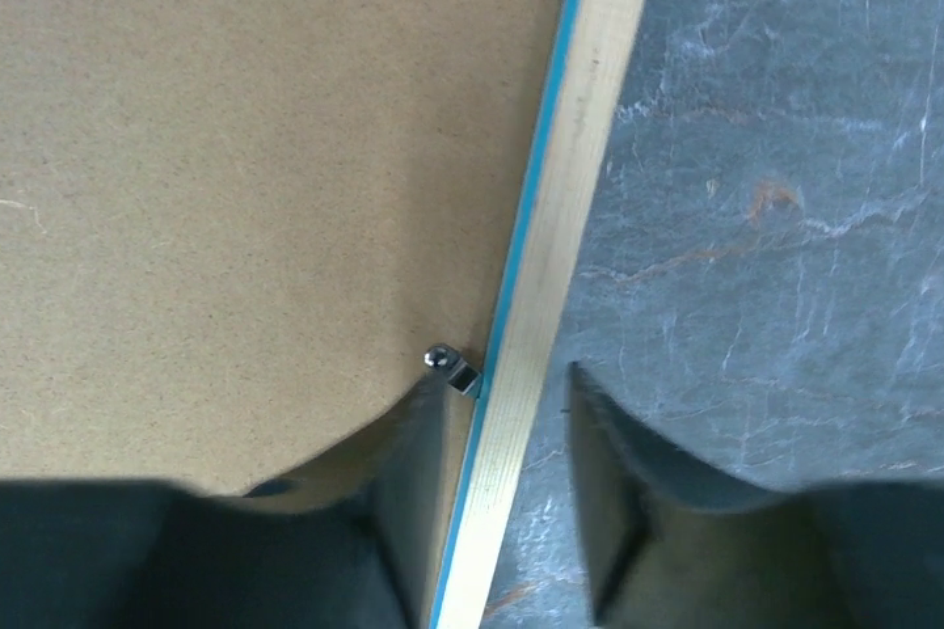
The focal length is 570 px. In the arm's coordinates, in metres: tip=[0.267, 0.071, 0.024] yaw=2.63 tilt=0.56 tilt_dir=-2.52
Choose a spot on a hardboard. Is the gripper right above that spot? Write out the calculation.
Hardboard: pixel (243, 163)
Spot straight below the gripper: (498, 366)
Error right in the picture ≈ -0.057 m
Error up in the picture ≈ 0.056 m
Picture right, in the arm's axes = (cos(yaw), sin(yaw)) = (cos(2.63), sin(2.63)) = (-0.872, 0.490)
Picture up, in the arm's axes = (-sin(yaw), cos(yaw)) = (-0.490, -0.872)
Move = error right · picture right + error up · picture up = -0.057 · (-0.872, 0.490) + 0.056 · (-0.490, -0.872) = (0.022, -0.077) m
Goal = tip + move = (0.267, 0.071) + (0.022, -0.077) = (0.289, -0.006) m
Length of the move = √(0.022² + (-0.077)²) = 0.080 m
Lined up (within 0.02 m)? 0.080 ≥ 0.02, so no
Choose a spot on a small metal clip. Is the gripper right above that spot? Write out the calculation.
Small metal clip: pixel (443, 359)
Spot straight below the gripper: (498, 366)
Error right in the picture ≈ -0.015 m
Error up in the picture ≈ 0.003 m
Picture right, in the arm's axes = (cos(yaw), sin(yaw)) = (cos(2.63), sin(2.63)) = (-0.872, 0.490)
Picture up, in the arm's axes = (-sin(yaw), cos(yaw)) = (-0.490, -0.872)
Move = error right · picture right + error up · picture up = -0.015 · (-0.872, 0.490) + 0.003 · (-0.490, -0.872) = (0.012, -0.010) m
Goal = tip + move = (0.267, 0.071) + (0.012, -0.010) = (0.279, 0.061) m
Length of the move = √(0.012² + (-0.010)²) = 0.016 m
Lined up (within 0.02 m)? 0.016 < 0.02, so yes
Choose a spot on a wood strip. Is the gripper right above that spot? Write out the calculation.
Wood strip: pixel (594, 98)
Spot straight below the gripper: (498, 366)
Error right in the picture ≈ 0.024 m
Error up in the picture ≈ 0.069 m
Picture right, in the arm's axes = (cos(yaw), sin(yaw)) = (cos(2.63), sin(2.63)) = (-0.872, 0.490)
Picture up, in the arm's axes = (-sin(yaw), cos(yaw)) = (-0.490, -0.872)
Move = error right · picture right + error up · picture up = 0.024 · (-0.872, 0.490) + 0.069 · (-0.490, -0.872) = (-0.055, -0.048) m
Goal = tip + move = (0.267, 0.071) + (-0.055, -0.048) = (0.212, 0.023) m
Length of the move = √((-0.055)² + (-0.048)²) = 0.073 m
Lined up (within 0.02 m)? 0.073 ≥ 0.02, so no
